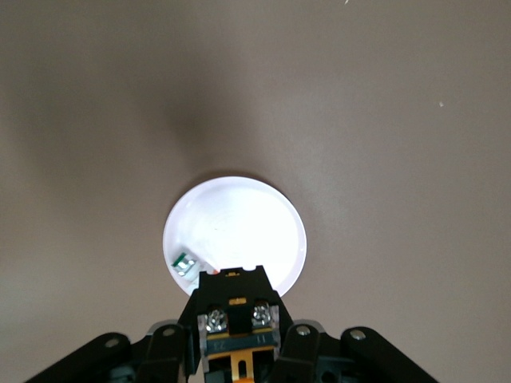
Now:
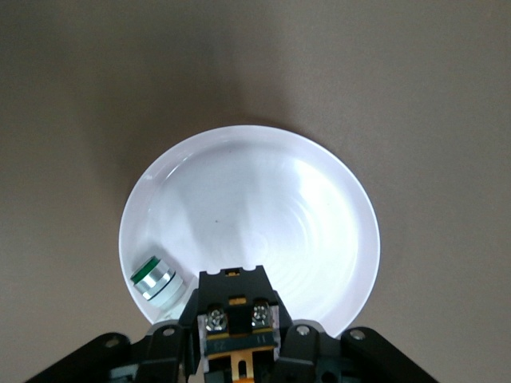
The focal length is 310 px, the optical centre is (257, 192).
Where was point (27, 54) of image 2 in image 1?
[109, 150]
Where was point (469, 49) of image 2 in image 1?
[339, 124]
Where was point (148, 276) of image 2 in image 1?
[181, 262]
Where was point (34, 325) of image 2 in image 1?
[115, 302]
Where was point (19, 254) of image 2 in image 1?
[106, 260]
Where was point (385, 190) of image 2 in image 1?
[308, 202]
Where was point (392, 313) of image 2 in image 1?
[325, 274]
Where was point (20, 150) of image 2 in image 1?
[105, 200]
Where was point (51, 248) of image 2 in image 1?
[124, 254]
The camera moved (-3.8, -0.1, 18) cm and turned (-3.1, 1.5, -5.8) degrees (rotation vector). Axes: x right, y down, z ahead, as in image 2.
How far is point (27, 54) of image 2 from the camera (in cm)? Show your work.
Same point in image 1: (109, 150)
Lens distortion: small
Corrected for the turn = (109, 150) rotated by (3.1, -1.5, 5.8) degrees = (103, 117)
Shift in x = 103 − 27 = 76 px
Pixels from centre = 103 − 257 = -154 px
Depth = (focal length × move right − pixels from centre × move ahead) ÷ shift = (310 × (-3.8) − (-154) × 18) ÷ 76 = (-1178 − (-2772)) ÷ 76 = 1594 ÷ 76 = 21.0 cm
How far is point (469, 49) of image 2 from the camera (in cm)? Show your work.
Same point in image 1: (339, 124)
Lens distortion: small
Corrected for the turn = (339, 124) rotated by (3.1, -1.5, 5.8) degrees = (339, 115)
Shift in x = 339 − 469 = -130 px
Pixels from centre = 339 − 257 = 82 px
Depth = (focal length × move right − pixels from centre × move ahead) ÷ shift = (310 × (-3.8) − 82 × 18) ÷ (-130) = (-1178 − 1476) ÷ (-130) = -2654 ÷ (-130) = 20.4 cm
